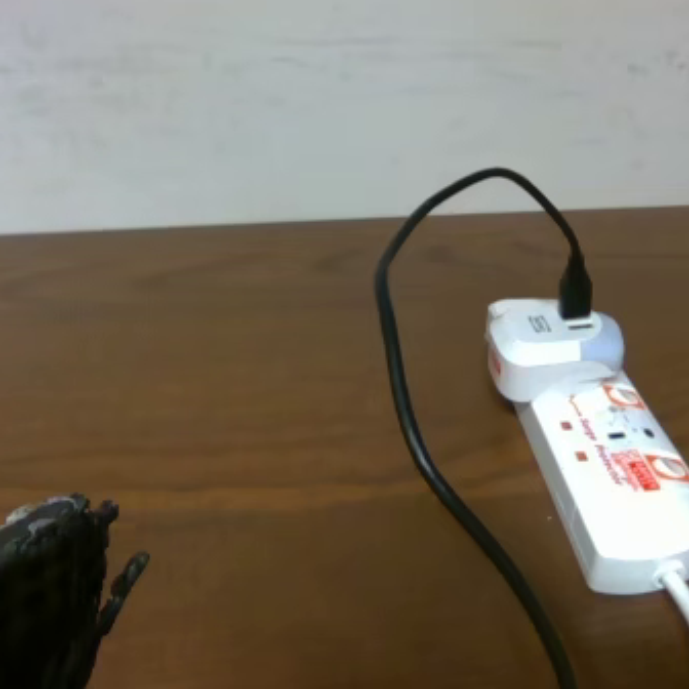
Which way should I slide the crop box to centre the white adapter near (544,341), left or right?
[A] left
[B] right

[B] right

If you had to point to where the socket near (626,472) is, would you point right or left of centre?
[A] right
[B] left

[A] right

If the hand sits mid-frame, which side of it, left or right, has less room to spare because of the white adapter near (544,341)?
[A] right
[B] left

[A] right

